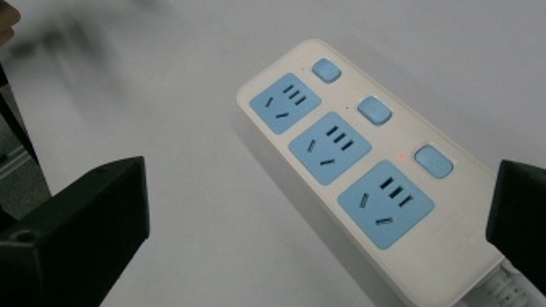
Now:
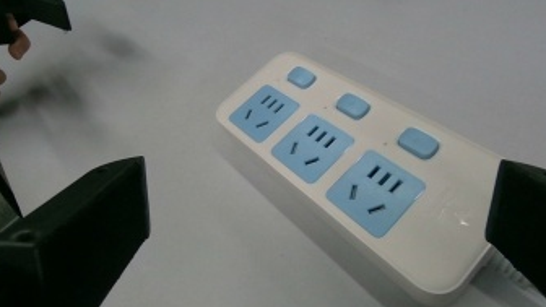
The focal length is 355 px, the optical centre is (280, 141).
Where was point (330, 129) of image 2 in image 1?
[349, 131]
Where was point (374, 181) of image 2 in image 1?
[386, 192]
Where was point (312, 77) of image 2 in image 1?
[338, 72]
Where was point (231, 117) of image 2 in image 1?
[251, 103]
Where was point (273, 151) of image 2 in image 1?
[290, 146]
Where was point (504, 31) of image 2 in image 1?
[541, 45]
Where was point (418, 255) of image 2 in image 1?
[417, 272]
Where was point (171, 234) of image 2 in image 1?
[183, 207]
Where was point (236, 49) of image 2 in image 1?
[261, 21]
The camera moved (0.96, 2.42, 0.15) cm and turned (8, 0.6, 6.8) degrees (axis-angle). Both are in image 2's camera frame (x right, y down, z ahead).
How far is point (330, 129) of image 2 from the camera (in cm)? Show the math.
In image 1: (349, 131)
Lens distortion: small
Corrected for the turn = (349, 131) rotated by (-8, -0.6, -6.8) degrees = (347, 173)
Shift in y = 173 - 129 = 44 px
Pixels from centre = 173 - 141 = 32 px
Depth = (focal length × move down - pixels from centre × move ahead) / shift = (355 × 2.42 - 32 × 0.15) / 44 = (859.1 - 4.8) / 44 = 854.3 / 44 = 19.4 cm
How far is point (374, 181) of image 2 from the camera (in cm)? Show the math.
In image 1: (386, 192)
Lens distortion: small
Corrected for the turn = (386, 192) rotated by (-8, -0.6, -6.8) degrees = (393, 230)
Shift in y = 230 - 181 = 49 px
Pixels from centre = 230 - 141 = 89 px
Depth = (focal length × move down - pixels from centre × move ahead) / shift = (355 × 2.42 - 89 × 0.15) / 49 = (859.1 - 13.35) / 49 = 845.75 / 49 = 17.3 cm
